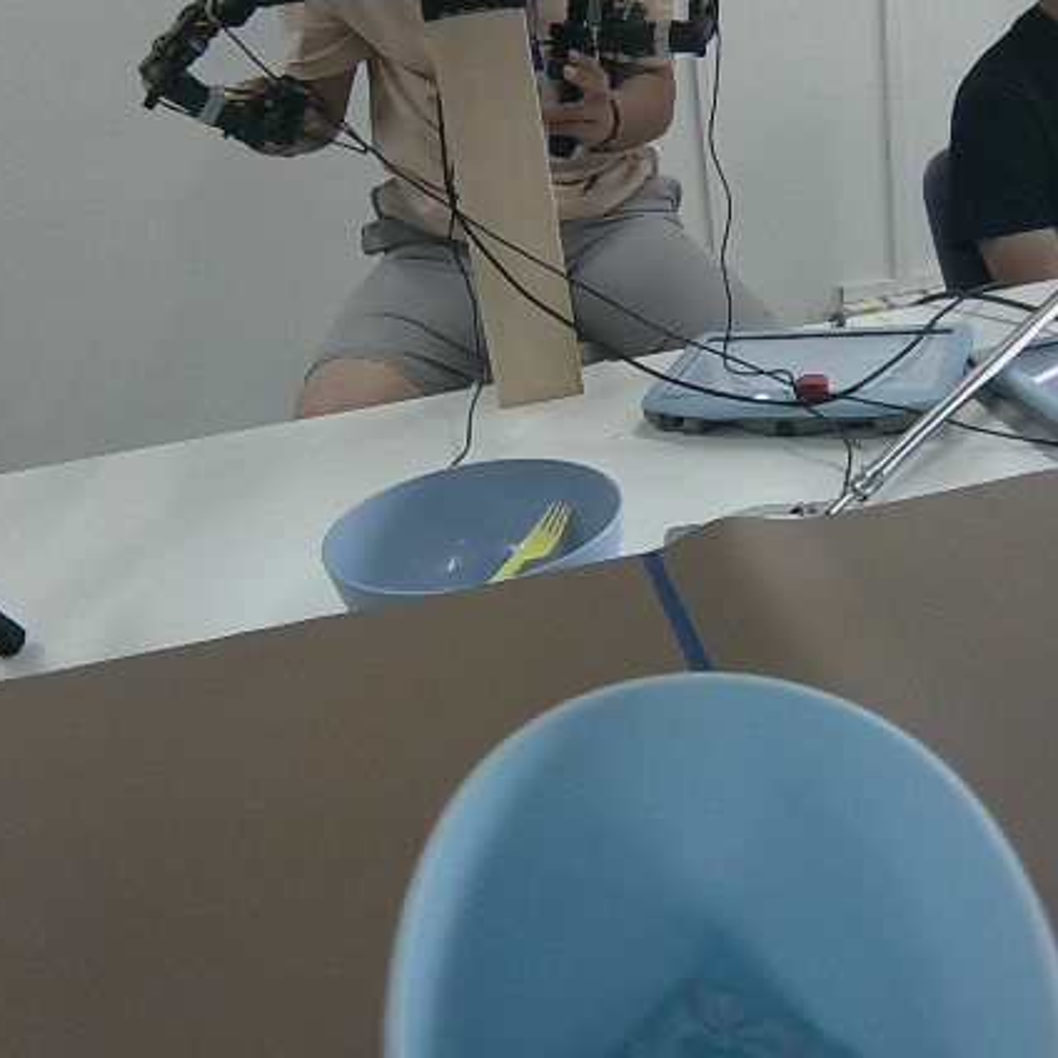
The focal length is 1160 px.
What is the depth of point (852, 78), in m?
2.497
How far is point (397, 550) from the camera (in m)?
0.793
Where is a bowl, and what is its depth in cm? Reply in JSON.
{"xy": [432, 535], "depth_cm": 81.2}
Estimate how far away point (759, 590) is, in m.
0.606
